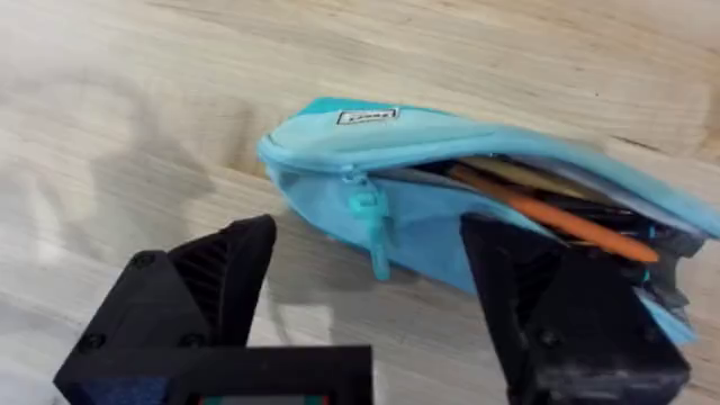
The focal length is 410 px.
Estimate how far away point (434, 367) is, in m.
0.269
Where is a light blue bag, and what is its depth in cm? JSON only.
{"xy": [331, 152], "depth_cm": 18.4}
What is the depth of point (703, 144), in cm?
24.9
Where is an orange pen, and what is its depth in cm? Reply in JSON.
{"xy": [615, 243], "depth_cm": 21.8}
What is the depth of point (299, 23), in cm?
27.3
